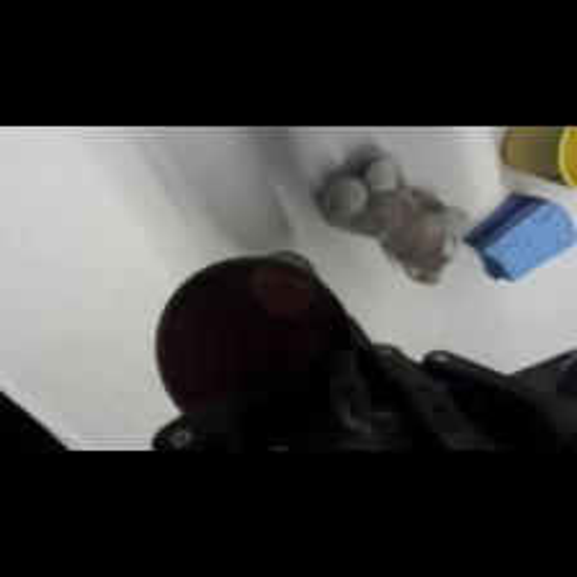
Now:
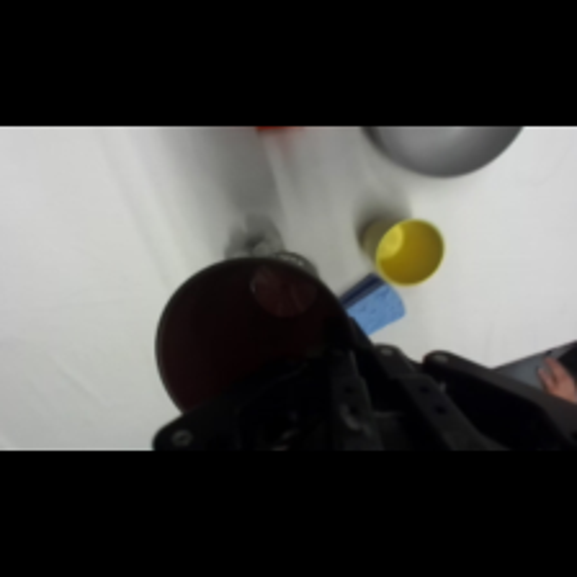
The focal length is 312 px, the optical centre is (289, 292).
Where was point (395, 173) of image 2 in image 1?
out of view
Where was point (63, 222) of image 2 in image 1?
[109, 189]
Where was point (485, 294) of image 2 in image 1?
out of view
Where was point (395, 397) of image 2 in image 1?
on the gripper
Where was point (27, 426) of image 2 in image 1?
[107, 431]
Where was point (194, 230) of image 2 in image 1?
[267, 174]
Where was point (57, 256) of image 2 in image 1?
[109, 233]
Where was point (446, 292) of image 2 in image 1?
out of view
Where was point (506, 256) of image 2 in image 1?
out of view
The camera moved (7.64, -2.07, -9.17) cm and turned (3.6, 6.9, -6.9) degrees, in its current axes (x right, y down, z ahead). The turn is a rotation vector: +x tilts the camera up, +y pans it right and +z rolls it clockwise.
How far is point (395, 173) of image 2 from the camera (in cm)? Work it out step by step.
Same point in image 1: out of view, so can't triangulate
Estimated depth: about 39.6 cm
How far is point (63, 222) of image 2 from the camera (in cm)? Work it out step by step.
Same point in image 1: (109, 189)
Lens distortion: small
With the camera's turn undone = (109, 189) rotated by (-3.6, -6.9, 6.9) degrees = (74, 179)
Shift in y = 179 - 222 = -43 px
Pixels from centre = 179 - 292 = -113 px
Depth = (focal length * move down - pixels from centre * move ahead) / shift = (312 * (-2.07) - (-113) * (-9.17)) / (-43) = (-645.84 - 1036.21) / (-43) = -1682.05 / (-43) = 39.1 cm
